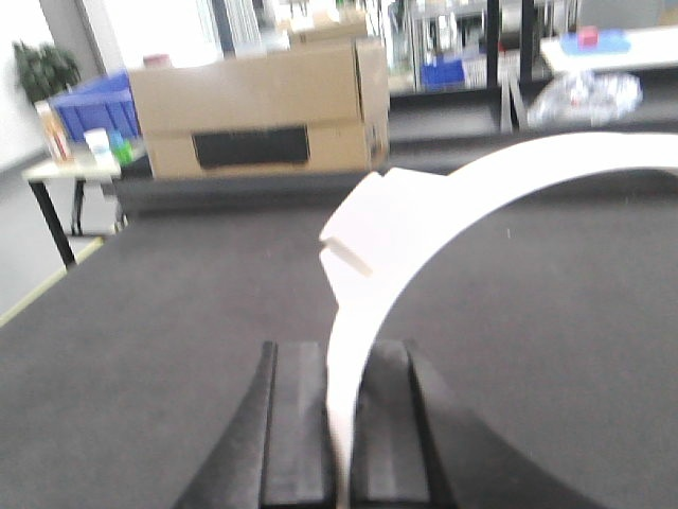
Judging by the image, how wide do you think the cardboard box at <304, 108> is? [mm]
213 mm
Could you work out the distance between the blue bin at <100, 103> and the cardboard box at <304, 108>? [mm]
958 mm
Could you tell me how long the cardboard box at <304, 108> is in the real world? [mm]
491 mm
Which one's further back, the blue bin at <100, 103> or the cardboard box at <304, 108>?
the blue bin
